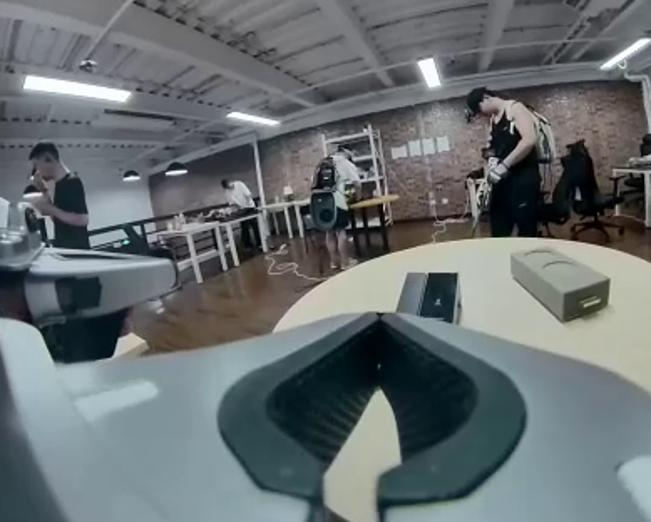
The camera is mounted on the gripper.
how far away is the point at (245, 243) from the camera in this shot
[a] 5.1 m
[b] 1.7 m
[c] 2.9 m
[d] 8.9 m
Answer: a
Between the point at (566, 24) and the point at (476, 281), which is further from where the shot was taken?
[a] the point at (566, 24)
[b] the point at (476, 281)
Answer: a
Quick check: how far is the point at (569, 101) from the point at (245, 243)?
[a] 4.8 m
[b] 6.8 m
Answer: b
Give me the depth of the point at (302, 111).
[a] 8.6 m
[b] 2.5 m
[c] 4.6 m
Answer: c
Estimate how far the point at (476, 281) lies from the point at (566, 24) in the physical scene.
[a] 1.0 m
[b] 4.3 m
[c] 2.0 m
Answer: b
